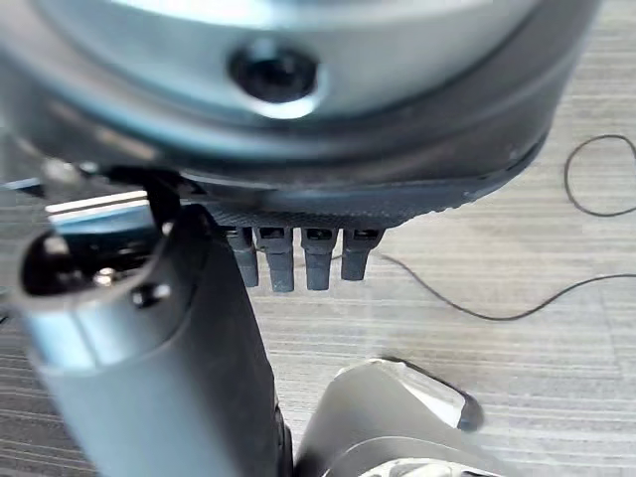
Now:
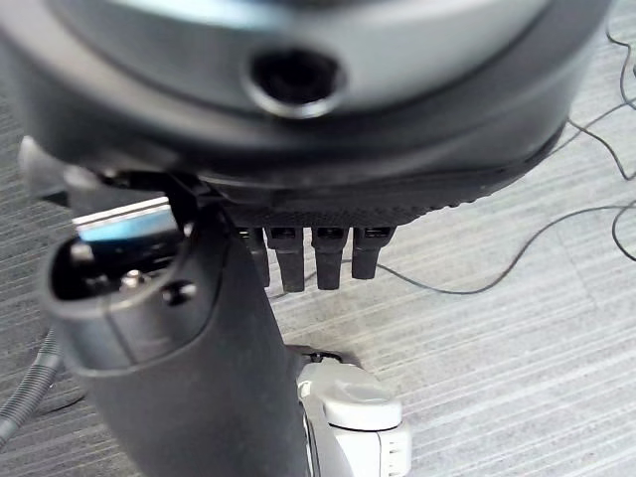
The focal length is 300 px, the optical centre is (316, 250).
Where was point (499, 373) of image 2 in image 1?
[490, 404]
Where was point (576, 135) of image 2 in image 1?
out of view
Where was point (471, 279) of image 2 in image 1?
[492, 307]
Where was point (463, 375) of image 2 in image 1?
[452, 392]
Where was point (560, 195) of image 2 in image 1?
[616, 256]
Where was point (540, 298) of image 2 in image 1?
[559, 348]
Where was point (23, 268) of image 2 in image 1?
hidden
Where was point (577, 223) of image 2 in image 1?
[626, 288]
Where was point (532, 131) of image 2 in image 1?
on the gripper
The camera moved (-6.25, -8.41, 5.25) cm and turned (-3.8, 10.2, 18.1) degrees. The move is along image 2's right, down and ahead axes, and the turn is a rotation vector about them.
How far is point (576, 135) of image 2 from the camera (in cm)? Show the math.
Match in image 1: out of view, so can't triangulate
Estimated depth ≈ 66.7 cm
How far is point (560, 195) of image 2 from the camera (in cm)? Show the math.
Match in image 1: (616, 256)
Lens distortion: small
With the camera's turn undone = (616, 256) rotated by (3.8, -10.2, -18.1) degrees = (514, 163)
Disparity in x = 514 - 560 = -46 px
Pixels from centre = 514 - 316 = 198 px
Depth = (focal length * move right - pixels from centre * move ahead) / disparity = (300 * (-6.25) - 198 * 5.25) / (-46) = (-1875 - 1039.5) / (-46) = -2914.5 / (-46) = 63.4 cm
